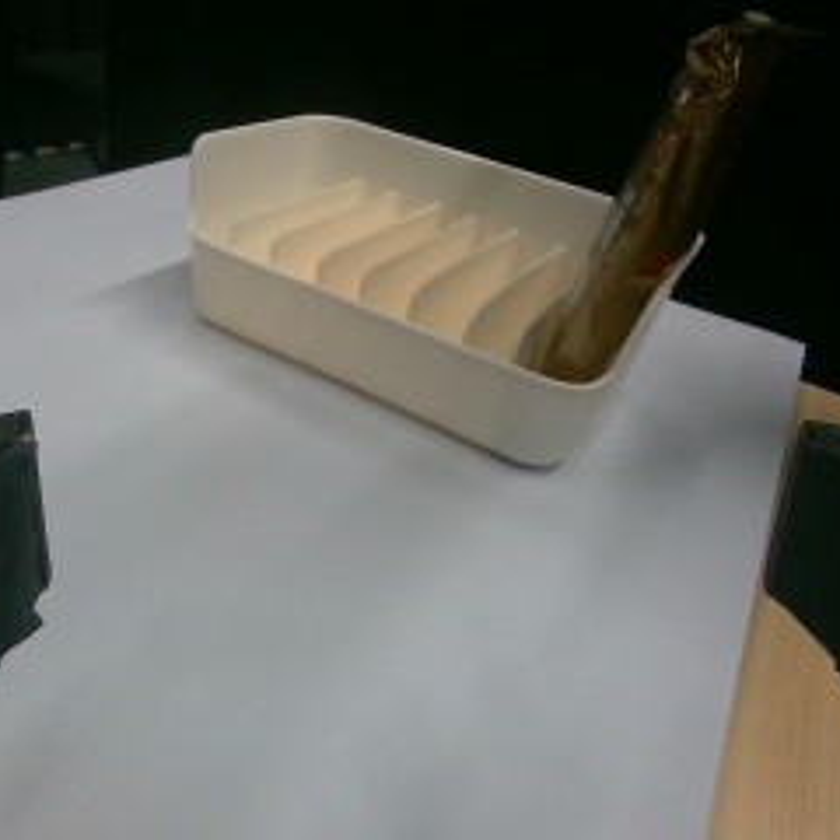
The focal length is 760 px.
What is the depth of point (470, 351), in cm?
31.8
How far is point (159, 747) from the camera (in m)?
0.206
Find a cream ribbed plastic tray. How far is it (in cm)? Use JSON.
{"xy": [383, 330], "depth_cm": 33.8}
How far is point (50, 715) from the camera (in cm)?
20.9
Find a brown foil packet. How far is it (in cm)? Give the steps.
Pixel: (652, 194)
Opposite edges: (628, 178), (704, 220)
Apparent size = √((704 - 628)² + (220 - 178)²) = 87 px
Physical size ≈ 3.3 cm
Distance = focal length × physical size / apparent size = 760 × 3.3 / 87 = 28.8 cm
